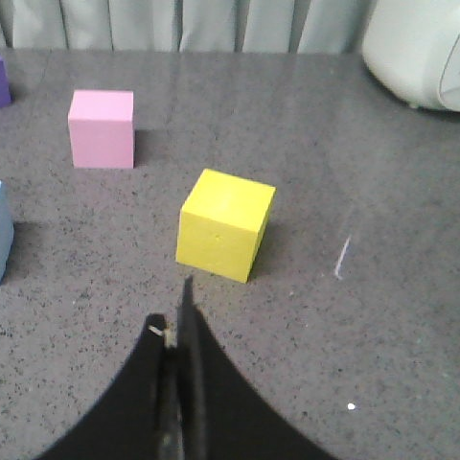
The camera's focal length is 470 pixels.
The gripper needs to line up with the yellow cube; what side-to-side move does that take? right: 0.040 m
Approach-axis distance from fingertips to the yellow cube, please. 0.243 m
